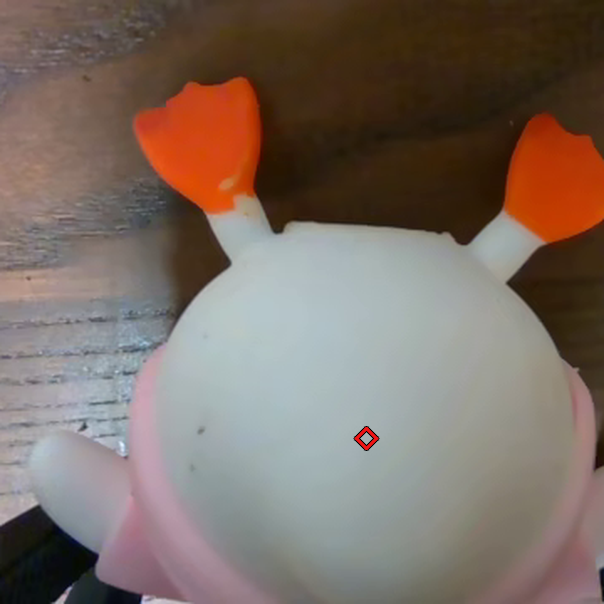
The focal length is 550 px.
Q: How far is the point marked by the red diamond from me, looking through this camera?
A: 54 millimetres
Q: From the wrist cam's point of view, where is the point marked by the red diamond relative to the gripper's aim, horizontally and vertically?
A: 1 millimetre to the left and 36 millimetres up
